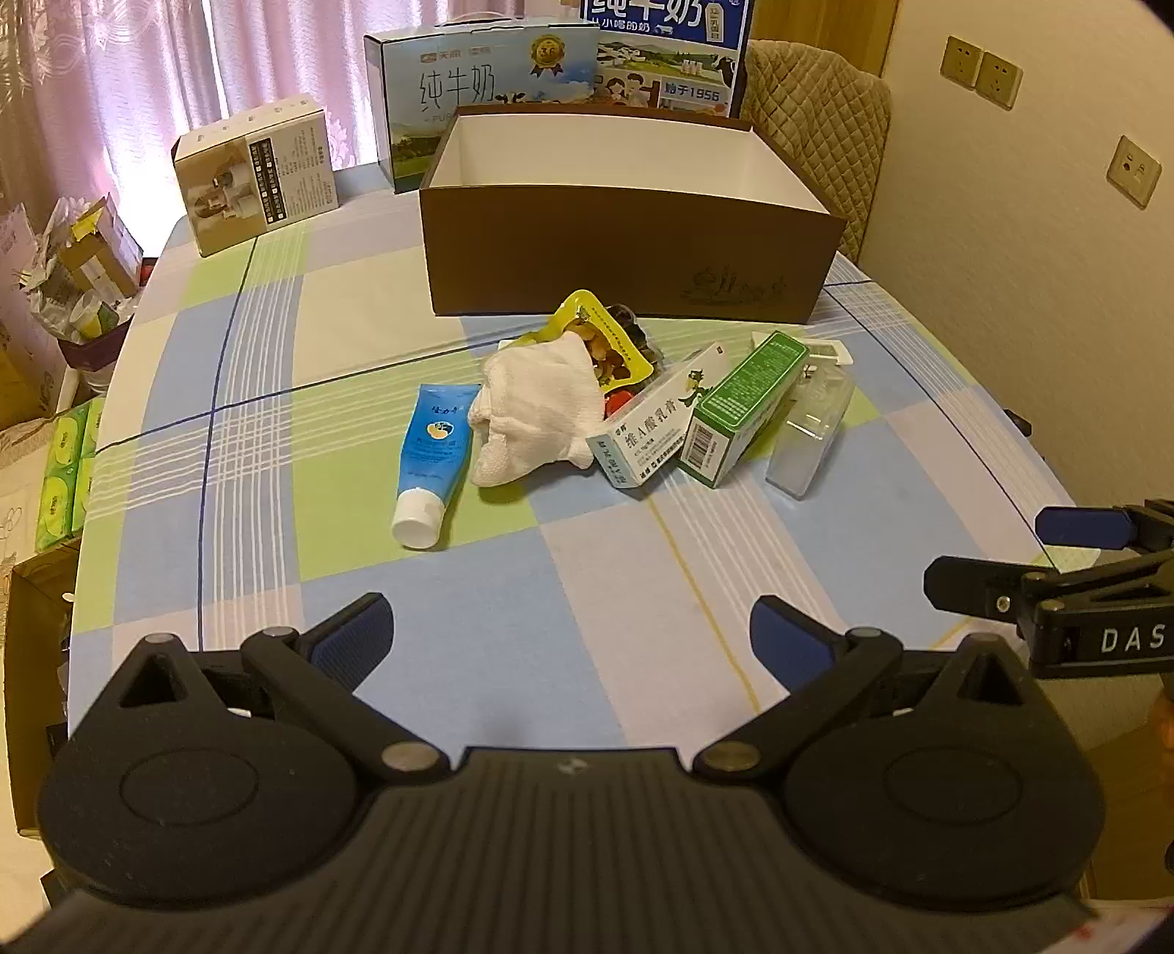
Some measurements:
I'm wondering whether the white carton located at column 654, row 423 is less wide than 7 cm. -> Yes.
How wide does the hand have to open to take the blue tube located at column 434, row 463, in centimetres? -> ~4.0 cm.
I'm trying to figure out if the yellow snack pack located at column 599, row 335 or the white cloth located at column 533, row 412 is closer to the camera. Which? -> The white cloth.
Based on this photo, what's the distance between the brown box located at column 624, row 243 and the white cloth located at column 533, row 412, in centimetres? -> ~17.7 cm.
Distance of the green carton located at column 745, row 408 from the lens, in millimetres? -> ~312 mm.
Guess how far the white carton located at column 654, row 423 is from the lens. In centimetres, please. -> ~32.9 cm.
